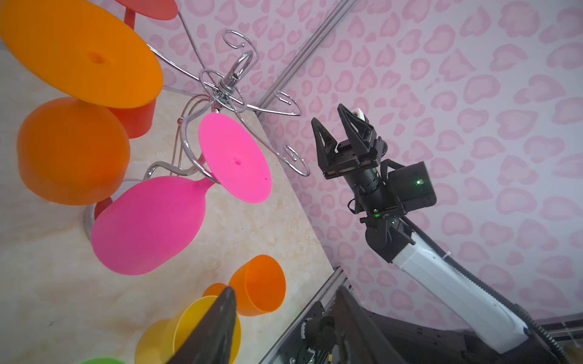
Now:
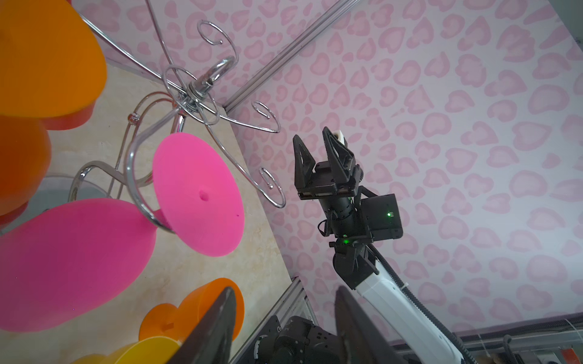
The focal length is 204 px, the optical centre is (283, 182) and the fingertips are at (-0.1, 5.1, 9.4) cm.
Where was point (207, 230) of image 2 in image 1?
[244, 185]
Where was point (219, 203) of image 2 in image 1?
[250, 168]
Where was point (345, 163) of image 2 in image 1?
[364, 136]
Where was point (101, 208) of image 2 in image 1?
[162, 184]
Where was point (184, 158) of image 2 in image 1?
[221, 132]
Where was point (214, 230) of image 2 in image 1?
[249, 187]
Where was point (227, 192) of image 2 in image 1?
[257, 161]
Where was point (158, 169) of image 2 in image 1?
[201, 140]
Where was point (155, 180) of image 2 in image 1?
[200, 148]
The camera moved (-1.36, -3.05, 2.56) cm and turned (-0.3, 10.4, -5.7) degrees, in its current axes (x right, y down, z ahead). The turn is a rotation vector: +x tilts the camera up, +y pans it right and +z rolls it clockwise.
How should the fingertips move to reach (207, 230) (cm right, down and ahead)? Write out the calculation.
In image 1: (244, 185)
Lens distortion: small
Corrected for the turn = (244, 185) rotated by (0.3, -10.4, 5.7) degrees = (204, 178)
Parallax in y = 178 - 230 = -52 px
Pixels from centre = 178 - 182 = -4 px
Depth = (focal length · move down - pixels from centre · move ahead) / parallax = (204 · (-3.05) - (-4) · 2.56) / (-52) = (-622.2 - (-10.24)) / (-52) = -611.96 / (-52) = 11.8 cm
Right of the camera ≈ -4.4 cm
Down from the camera ≈ 2.6 cm
From the fingertips = (right, down, depth) - fingertips = (-4.4, 2.6, 11.8) - (-0.1, 5.1, 9.4) = (-4.3, -2.5, 2.4) cm
Would closing now pinch that exact spot? no
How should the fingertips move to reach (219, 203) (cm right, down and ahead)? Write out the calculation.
In image 1: (250, 168)
Lens distortion: small
Corrected for the turn = (250, 168) rotated by (0.3, -10.4, 5.7) degrees = (212, 161)
Parallax in y = 161 - 203 = -42 px
Pixels from centre = 161 - 182 = -21 px
Depth = (focal length · move down - pixels from centre · move ahead) / parallax = (204 · (-3.05) - (-21) · 2.56) / (-42) = (-622.2 - (-53.76)) / (-42) = -568.44 / (-42) = 13.5 cm
Right of the camera = (x - centre x) · depth / focal length = (219 - 283) · 13.5 / 204 = -4.2 cm
Down from the camera = (y - centre y) · depth / focal length = (203 - 182) · 13.5 / 204 = 1.4 cm
From the fingertips = (right, down, depth) - fingertips = (-4.2, 1.4, 13.5) - (-0.1, 5.1, 9.4) = (-4.1, -3.7, 4.1) cm
Would closing now pinch that exact spot? no
